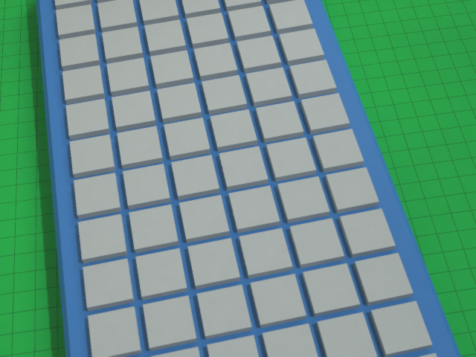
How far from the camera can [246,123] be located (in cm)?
29.9

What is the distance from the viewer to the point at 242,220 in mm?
274

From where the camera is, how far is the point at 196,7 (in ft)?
1.104

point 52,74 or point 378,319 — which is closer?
point 378,319

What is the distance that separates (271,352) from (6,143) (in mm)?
150

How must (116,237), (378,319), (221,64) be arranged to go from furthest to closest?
(221,64) > (116,237) > (378,319)

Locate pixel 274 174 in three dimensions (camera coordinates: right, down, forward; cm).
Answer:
(1.4, -0.2, 28.5)

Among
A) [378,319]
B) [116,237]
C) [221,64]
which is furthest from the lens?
[221,64]

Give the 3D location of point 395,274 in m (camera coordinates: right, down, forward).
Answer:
(0.055, 0.034, 0.260)

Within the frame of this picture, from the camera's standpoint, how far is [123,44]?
325mm

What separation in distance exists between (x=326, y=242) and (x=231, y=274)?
0.036 meters

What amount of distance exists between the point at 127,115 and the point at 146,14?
58 millimetres

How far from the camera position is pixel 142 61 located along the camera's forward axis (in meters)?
0.319

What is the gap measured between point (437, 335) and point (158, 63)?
0.520 feet

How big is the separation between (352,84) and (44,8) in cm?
14.6

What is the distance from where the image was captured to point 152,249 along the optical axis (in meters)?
0.271

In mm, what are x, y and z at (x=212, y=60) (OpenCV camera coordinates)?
(-11, -50, 318)

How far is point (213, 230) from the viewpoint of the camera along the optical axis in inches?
10.72

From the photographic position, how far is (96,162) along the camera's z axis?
0.952 ft

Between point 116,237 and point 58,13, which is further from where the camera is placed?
point 58,13

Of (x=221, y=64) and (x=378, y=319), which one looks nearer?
(x=378, y=319)

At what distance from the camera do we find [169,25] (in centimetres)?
33.0

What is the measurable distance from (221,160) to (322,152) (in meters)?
0.040
